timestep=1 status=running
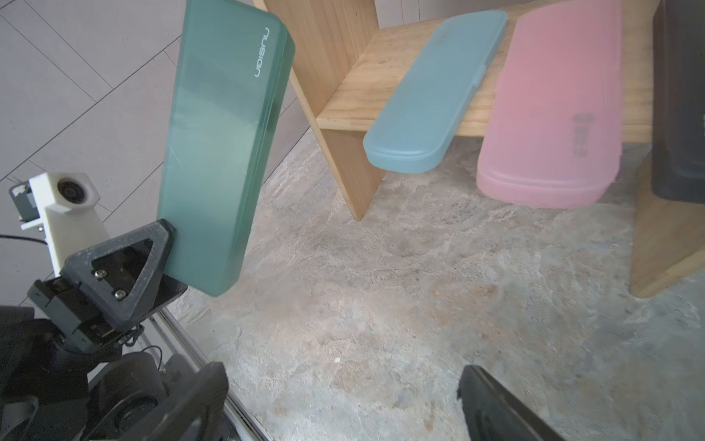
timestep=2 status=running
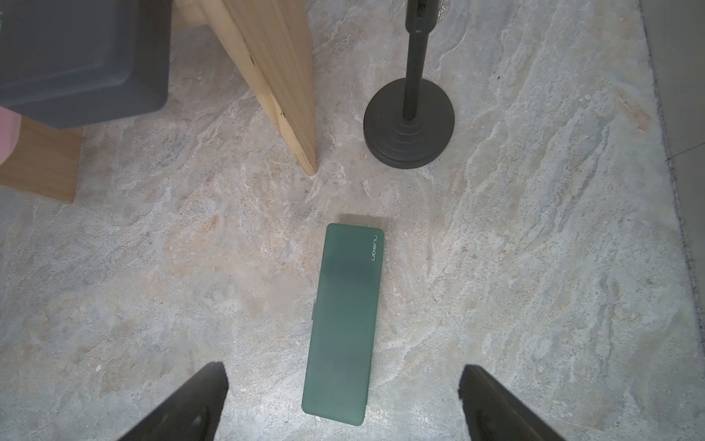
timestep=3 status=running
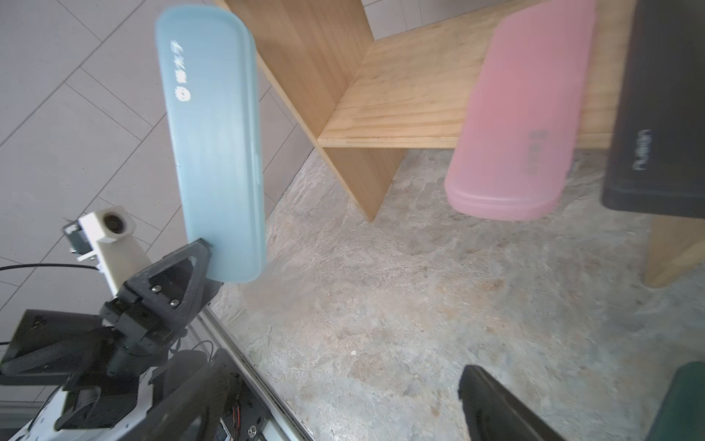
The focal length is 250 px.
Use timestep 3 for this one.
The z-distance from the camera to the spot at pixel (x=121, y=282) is 25.7 cm.
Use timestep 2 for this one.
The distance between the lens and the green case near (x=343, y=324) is 28.3 cm.
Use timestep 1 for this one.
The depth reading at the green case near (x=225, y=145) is 18.4 cm.
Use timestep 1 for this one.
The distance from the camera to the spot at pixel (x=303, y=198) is 59.1 cm.
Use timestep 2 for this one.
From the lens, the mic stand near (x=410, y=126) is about 30.5 cm away.
